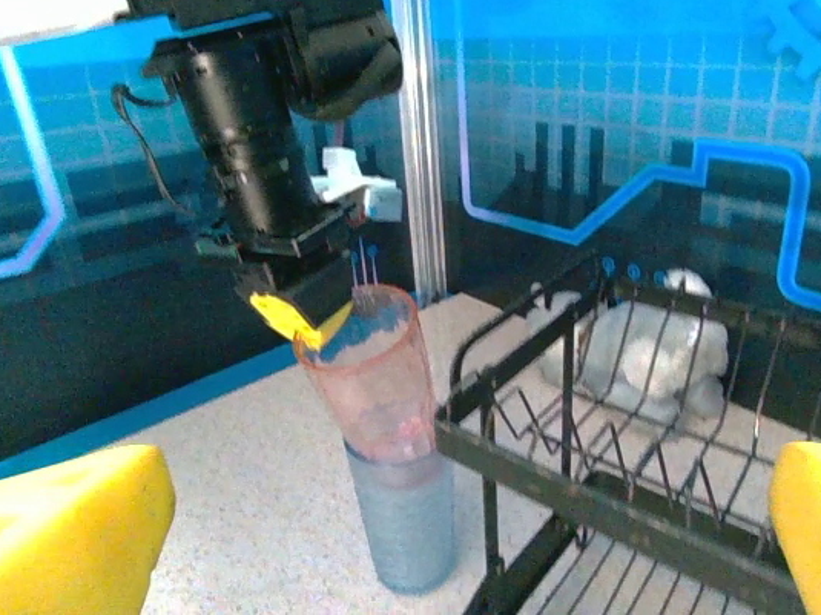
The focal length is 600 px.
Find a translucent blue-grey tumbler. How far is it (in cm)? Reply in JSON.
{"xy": [404, 496], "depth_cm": 42.8}
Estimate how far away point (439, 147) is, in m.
0.947
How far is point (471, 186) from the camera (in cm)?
91.8
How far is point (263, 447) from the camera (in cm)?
65.3
